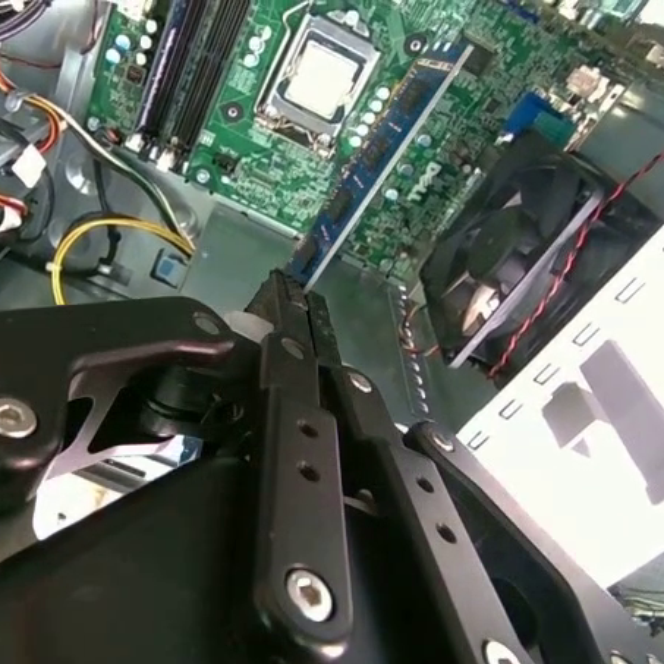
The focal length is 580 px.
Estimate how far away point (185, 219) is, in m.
0.390
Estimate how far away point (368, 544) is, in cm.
8.7
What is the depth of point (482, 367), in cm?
25.4
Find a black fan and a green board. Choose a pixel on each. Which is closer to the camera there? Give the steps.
Black fan: pixel (493, 267), depth ≈ 25.8 cm
Green board: pixel (282, 183), depth ≈ 36.0 cm
Compare the depths: 25.8 < 36.0
Closer: black fan
